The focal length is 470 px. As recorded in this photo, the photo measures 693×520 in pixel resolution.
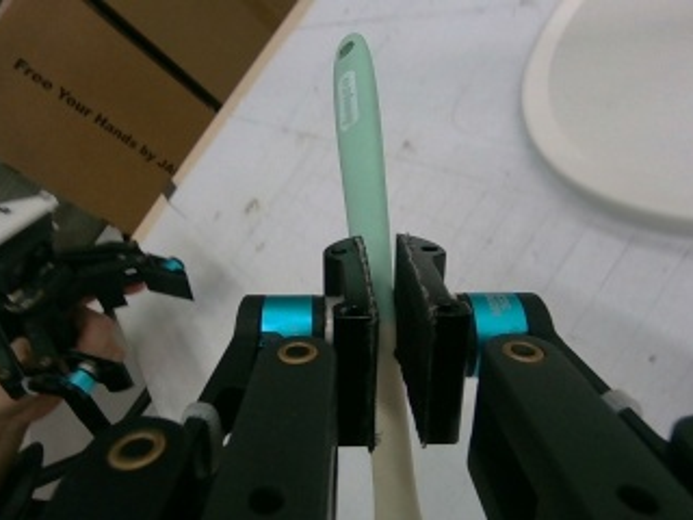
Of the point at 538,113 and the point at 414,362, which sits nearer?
the point at 414,362

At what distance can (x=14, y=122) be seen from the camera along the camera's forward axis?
162.7 centimetres

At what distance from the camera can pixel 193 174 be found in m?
0.528

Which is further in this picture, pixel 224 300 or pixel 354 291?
pixel 224 300

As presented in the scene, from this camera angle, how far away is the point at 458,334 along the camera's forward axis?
75 mm

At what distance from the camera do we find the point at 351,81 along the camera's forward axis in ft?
0.437

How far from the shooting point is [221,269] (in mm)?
389

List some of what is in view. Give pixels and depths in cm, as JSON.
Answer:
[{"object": "utensil", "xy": [358, 139], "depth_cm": 12.0}]

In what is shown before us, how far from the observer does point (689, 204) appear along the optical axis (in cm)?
17.3

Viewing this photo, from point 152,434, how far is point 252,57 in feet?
6.919

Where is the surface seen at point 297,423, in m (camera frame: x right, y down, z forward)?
(-0.006, 0.019, 0.054)

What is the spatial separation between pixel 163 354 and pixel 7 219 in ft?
0.504

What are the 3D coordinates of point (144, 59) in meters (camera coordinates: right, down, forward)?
(-0.773, -0.764, 1.756)

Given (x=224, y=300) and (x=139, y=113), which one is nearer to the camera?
(x=224, y=300)

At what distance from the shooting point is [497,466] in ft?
0.220

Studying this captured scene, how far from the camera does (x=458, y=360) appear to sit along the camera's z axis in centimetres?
7.7

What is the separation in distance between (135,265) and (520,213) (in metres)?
0.263

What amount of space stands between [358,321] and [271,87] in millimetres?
480
